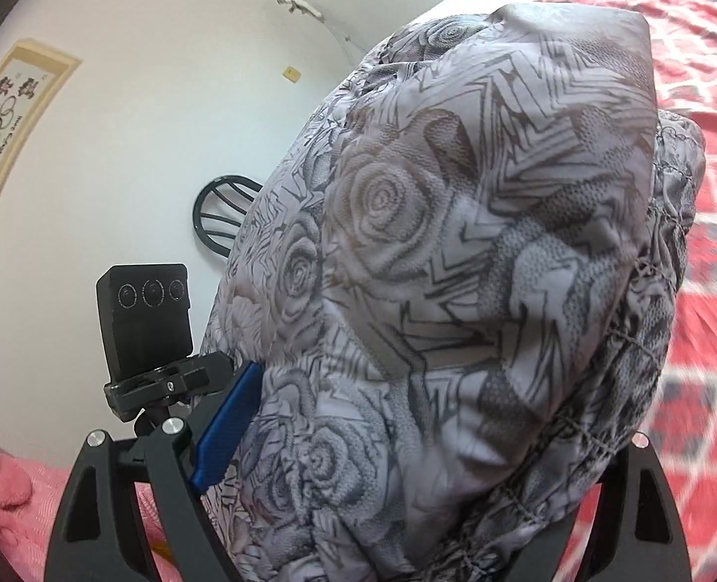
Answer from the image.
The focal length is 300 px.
Query: How far is the surface at (197, 136) from where the picture was taken? Round it.
Result: 111 centimetres.
Query: please estimate depth for the surface at (241, 149)
Round it.
Result: 124 centimetres.
Query: How far away from the viewer does the surface at (245, 193) sit? Round it.
Result: 126 centimetres.
Query: What's the depth of the surface at (221, 106) in this frame? Round it.
Result: 115 centimetres.
Query: Please report the distance between the lens and the surface at (200, 222). Round it.
Result: 115 centimetres.
Query: How far is the surface at (291, 120) from me, looking through this camera? Round it.
Result: 136 centimetres.
Query: What distance is the surface at (215, 206) from the camera at? Round it.
Result: 119 centimetres.
